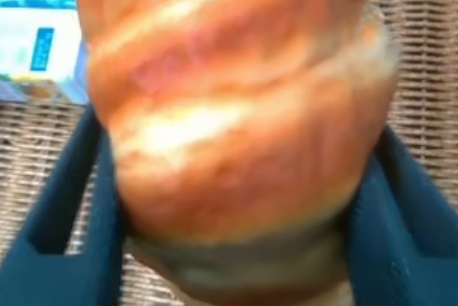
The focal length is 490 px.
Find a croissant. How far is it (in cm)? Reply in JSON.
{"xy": [231, 88], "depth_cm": 8.4}
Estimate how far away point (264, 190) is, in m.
0.084
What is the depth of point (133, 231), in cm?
9.7
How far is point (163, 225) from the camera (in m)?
0.090
